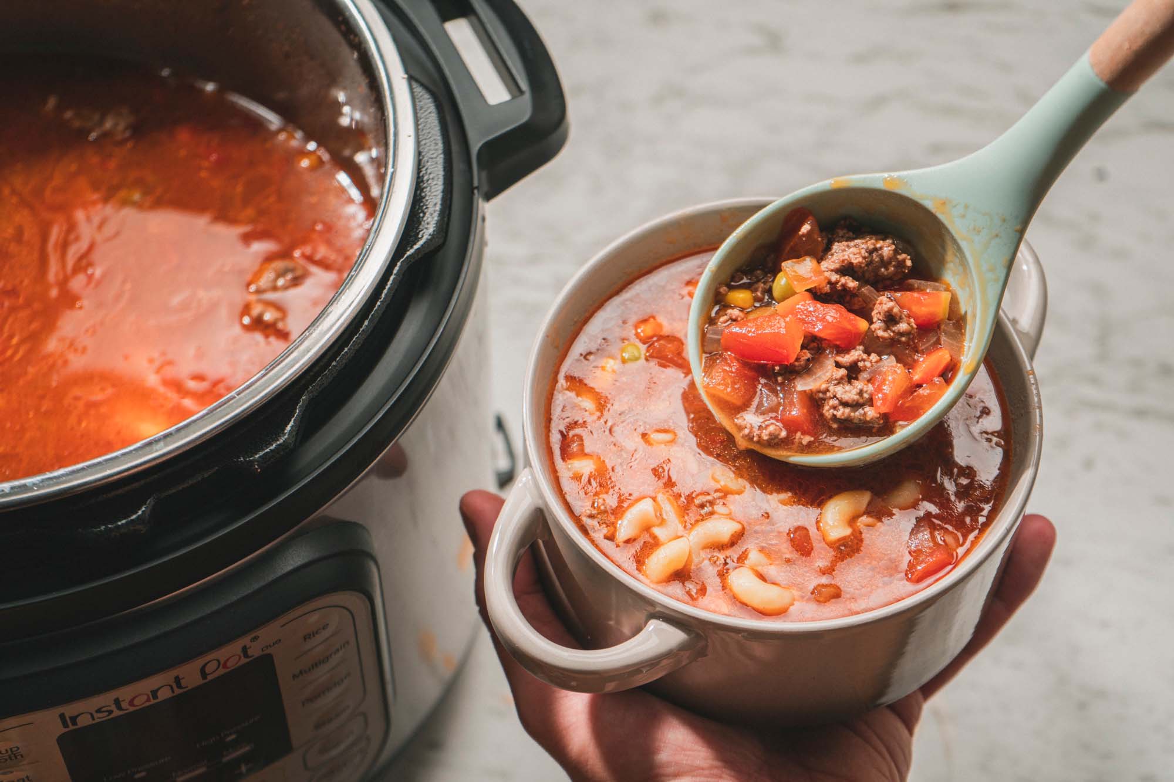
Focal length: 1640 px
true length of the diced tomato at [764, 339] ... 2 cm
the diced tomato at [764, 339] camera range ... 41 cm
